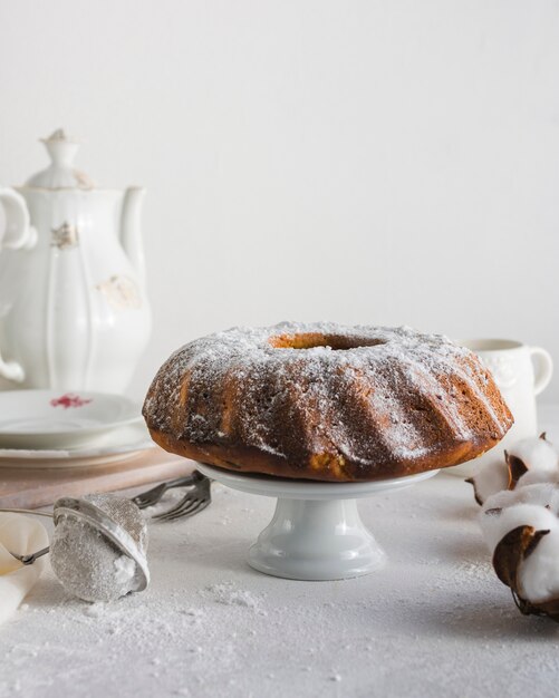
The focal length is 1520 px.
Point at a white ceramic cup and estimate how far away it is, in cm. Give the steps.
Pixel: (513, 388)
Opposite edges: (498, 458), (521, 342)
Span in the image = sqrt((521 - 498)**2 + (458 - 342)**2) = 118 px
Real span ~ 9.4 cm
Distance = focal length * real span / span in the image = 1520 * 9.4 / 118 = 121.1 cm
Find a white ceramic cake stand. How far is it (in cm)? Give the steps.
Pixel: (314, 525)
Opposite edges: (198, 467), (383, 550)
Span in the image = sqrt((383 - 198)**2 + (550 - 467)**2) = 203 px
Real span ~ 13.4 cm
Distance = focal length * real span / span in the image = 1520 * 13.4 / 203 = 100.3 cm
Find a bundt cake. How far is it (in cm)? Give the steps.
Pixel: (327, 403)
Opposite edges: (146, 399), (508, 409)
Span in the image = sqrt((508 - 146)**2 + (409 - 399)**2) = 362 px
Real span ~ 22.4 cm
Distance = focal length * real span / span in the image = 1520 * 22.4 / 362 = 94.1 cm
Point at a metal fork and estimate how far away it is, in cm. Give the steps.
Pixel: (163, 488)
Opposite edges: (134, 503), (201, 473)
Span in the image = sqrt((201 - 134)**2 + (503 - 473)**2) = 73 px
Real span ~ 5.4 cm
Distance = focal length * real span / span in the image = 1520 * 5.4 / 73 = 112.4 cm
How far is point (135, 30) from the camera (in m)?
1.542
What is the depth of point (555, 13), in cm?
158.8
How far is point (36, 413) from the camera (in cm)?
126.0
